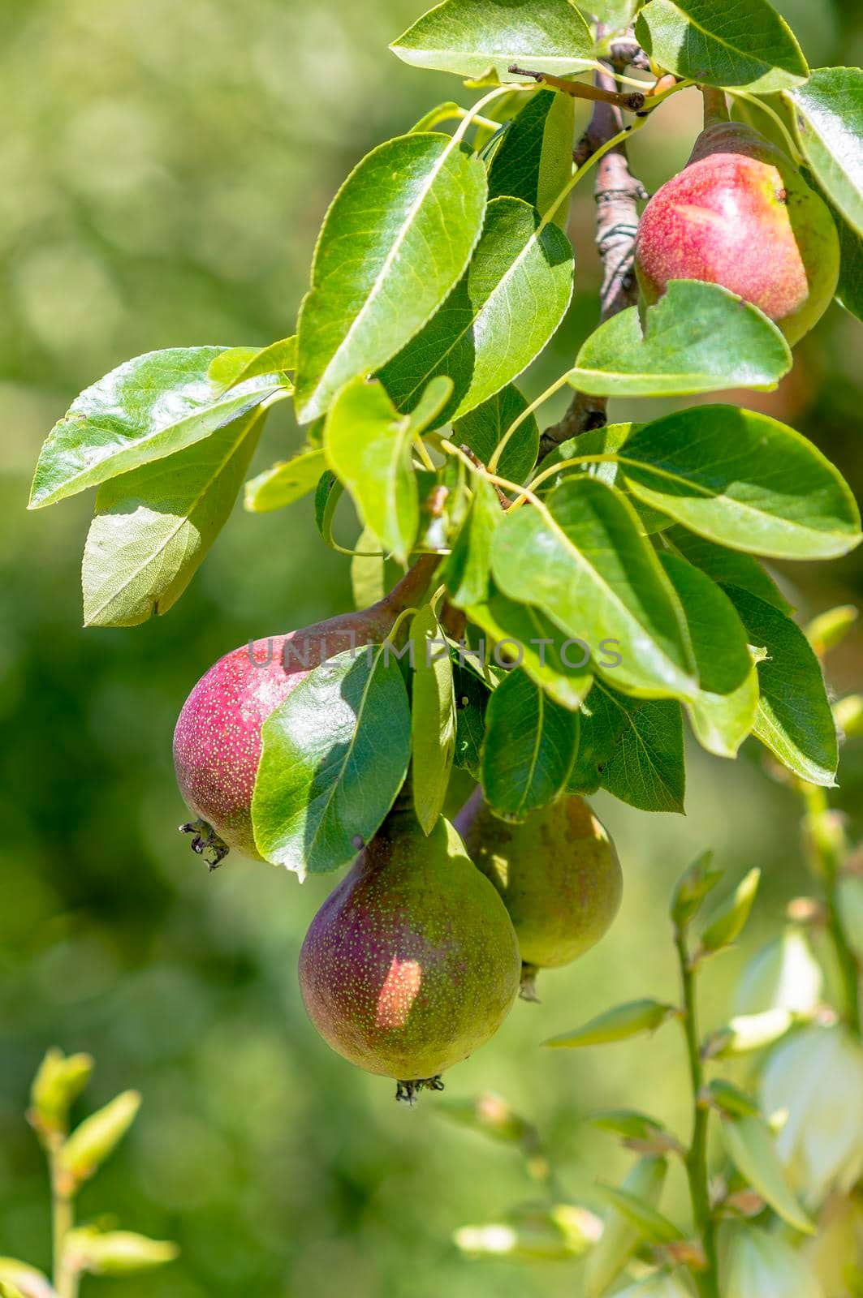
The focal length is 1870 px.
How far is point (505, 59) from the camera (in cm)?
45.4
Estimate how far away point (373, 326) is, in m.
0.412
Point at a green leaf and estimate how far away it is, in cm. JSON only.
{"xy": [385, 259], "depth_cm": 42.2}
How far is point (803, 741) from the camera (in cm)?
44.5
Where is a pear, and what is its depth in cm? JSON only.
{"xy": [250, 707], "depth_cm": 45.6}
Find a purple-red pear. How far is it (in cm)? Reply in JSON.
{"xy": [411, 956], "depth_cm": 45.0}
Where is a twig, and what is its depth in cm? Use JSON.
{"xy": [611, 252], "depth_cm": 52.9}
